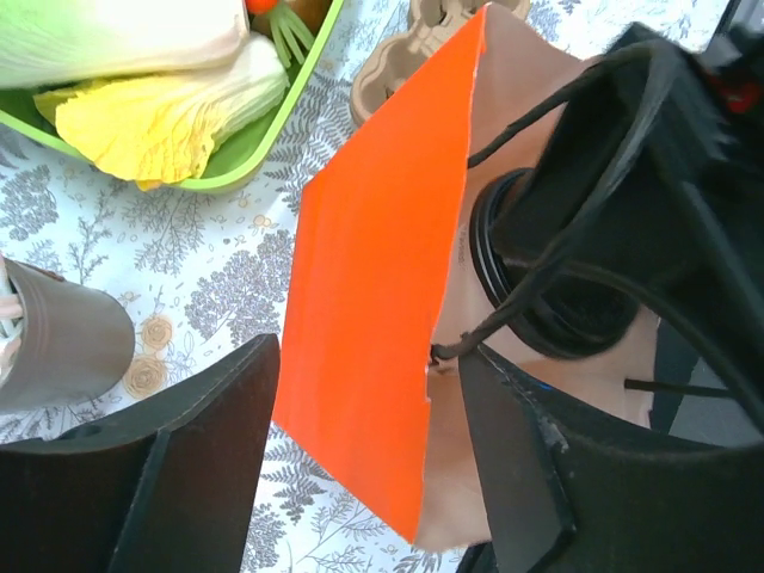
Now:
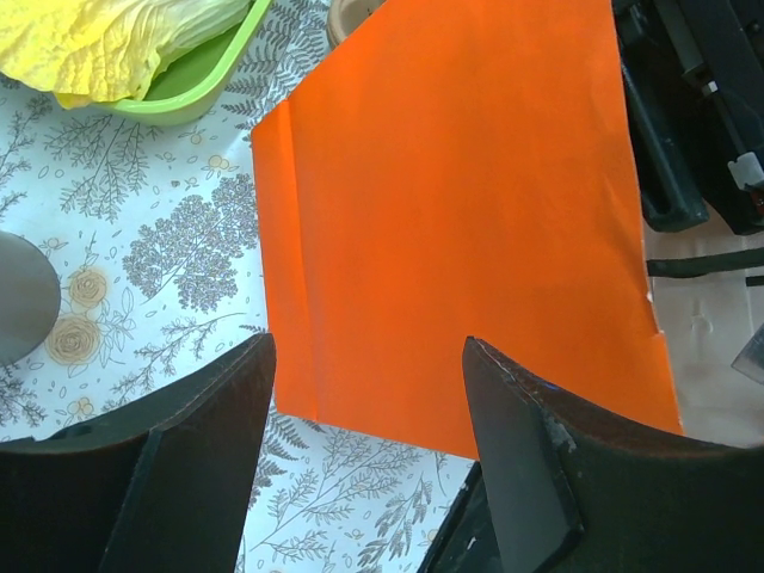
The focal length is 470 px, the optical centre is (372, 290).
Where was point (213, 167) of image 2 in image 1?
[257, 225]
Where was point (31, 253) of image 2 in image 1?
[112, 305]
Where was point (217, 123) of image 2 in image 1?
[260, 188]
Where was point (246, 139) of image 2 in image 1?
[285, 200]
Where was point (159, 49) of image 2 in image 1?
[213, 135]
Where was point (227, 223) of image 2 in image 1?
[270, 273]
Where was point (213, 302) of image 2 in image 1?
hidden
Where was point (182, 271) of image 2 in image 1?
[233, 315]
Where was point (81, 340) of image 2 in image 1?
[152, 377]
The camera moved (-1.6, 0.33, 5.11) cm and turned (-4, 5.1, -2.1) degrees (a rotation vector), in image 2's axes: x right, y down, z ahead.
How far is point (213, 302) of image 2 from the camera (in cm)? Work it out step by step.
In image 1: hidden, so can't triangulate
Depth by eye: about 37.9 cm
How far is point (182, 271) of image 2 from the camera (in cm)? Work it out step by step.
In image 1: (233, 315)
Lens distortion: small
With the camera's turn undone = (233, 315) rotated by (4, -5.1, 2.1) degrees = (186, 276)
Parallax in y = 276 - 271 = 5 px, too small to triangulate
Depth by eye: about 37.6 cm
